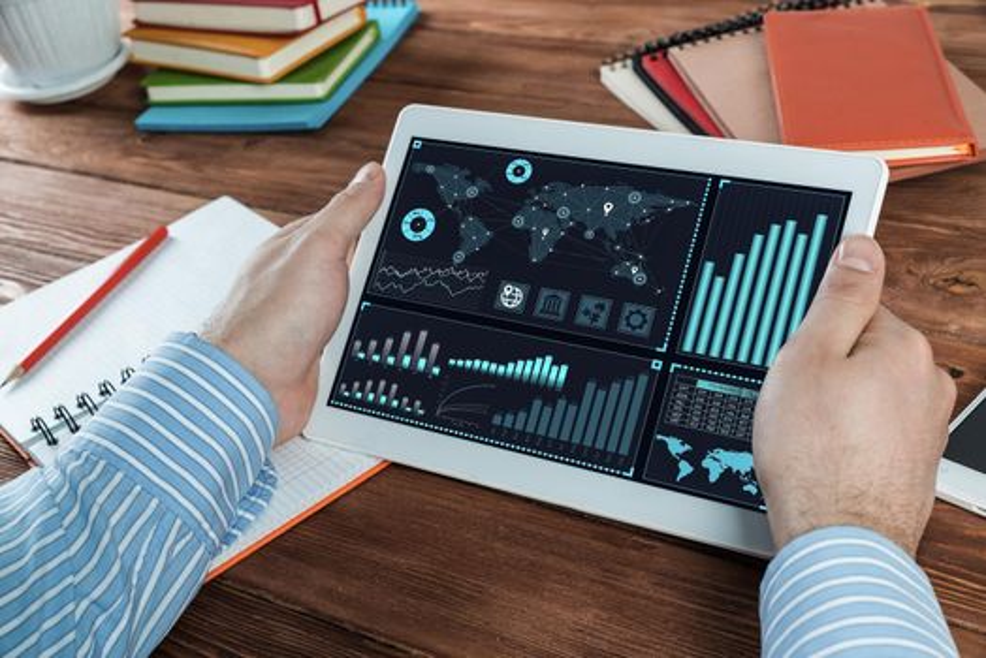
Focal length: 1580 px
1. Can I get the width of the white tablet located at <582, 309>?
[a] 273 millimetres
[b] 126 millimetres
[a] 273 millimetres
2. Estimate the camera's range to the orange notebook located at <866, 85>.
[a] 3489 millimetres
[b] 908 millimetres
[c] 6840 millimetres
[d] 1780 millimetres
[b] 908 millimetres
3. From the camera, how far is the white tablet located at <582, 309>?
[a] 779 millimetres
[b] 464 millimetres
[a] 779 millimetres
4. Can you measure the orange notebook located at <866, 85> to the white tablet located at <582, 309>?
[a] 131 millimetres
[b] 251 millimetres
[b] 251 millimetres
